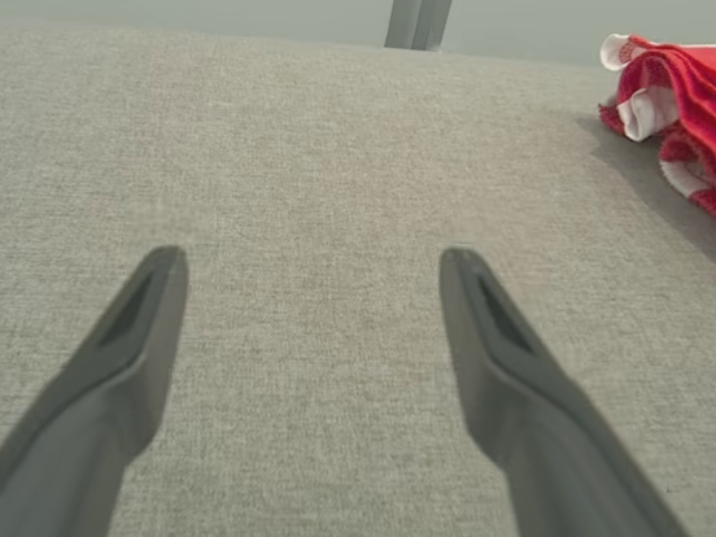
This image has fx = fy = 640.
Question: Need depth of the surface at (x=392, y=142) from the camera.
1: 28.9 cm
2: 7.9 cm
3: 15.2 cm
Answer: 1

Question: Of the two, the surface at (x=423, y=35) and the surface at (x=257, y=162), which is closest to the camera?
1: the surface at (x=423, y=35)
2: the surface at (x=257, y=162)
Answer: 2

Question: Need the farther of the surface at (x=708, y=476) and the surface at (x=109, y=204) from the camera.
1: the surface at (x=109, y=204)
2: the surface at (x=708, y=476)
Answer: 1

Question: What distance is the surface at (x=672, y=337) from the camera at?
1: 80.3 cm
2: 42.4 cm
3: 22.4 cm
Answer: 3

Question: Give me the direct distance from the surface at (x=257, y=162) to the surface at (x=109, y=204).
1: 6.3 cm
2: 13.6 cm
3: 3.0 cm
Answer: 1

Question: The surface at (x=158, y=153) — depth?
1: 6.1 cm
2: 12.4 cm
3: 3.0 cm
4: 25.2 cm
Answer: 4

